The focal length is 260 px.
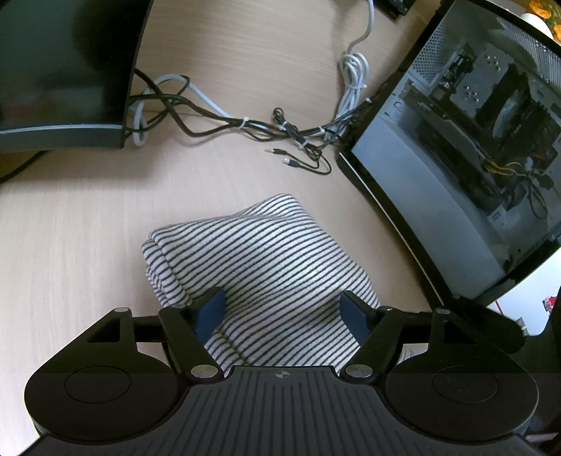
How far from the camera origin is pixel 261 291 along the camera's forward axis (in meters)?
0.15

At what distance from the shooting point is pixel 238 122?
14.47 inches

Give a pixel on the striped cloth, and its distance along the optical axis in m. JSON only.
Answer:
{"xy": [259, 267], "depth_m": 0.155}

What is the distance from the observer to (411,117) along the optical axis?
0.35 meters

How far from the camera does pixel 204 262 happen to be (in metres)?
0.15

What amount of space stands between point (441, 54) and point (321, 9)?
193 millimetres

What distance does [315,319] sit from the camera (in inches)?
5.91

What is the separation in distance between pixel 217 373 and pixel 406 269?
371mm

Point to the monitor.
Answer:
(63, 70)

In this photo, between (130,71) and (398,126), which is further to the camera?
(398,126)

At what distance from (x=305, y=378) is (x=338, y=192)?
37.8 centimetres

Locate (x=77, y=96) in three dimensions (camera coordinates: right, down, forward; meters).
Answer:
(-0.123, -0.086, 0.112)

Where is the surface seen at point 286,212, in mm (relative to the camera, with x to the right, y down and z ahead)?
(5, -18, 196)

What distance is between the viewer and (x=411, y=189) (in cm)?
36.2

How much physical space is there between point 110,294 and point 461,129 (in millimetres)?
450

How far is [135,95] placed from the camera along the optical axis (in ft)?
0.73

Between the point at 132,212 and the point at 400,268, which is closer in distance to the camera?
the point at 132,212

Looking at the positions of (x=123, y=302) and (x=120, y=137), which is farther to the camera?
(x=123, y=302)

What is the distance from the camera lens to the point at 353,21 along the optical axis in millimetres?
315
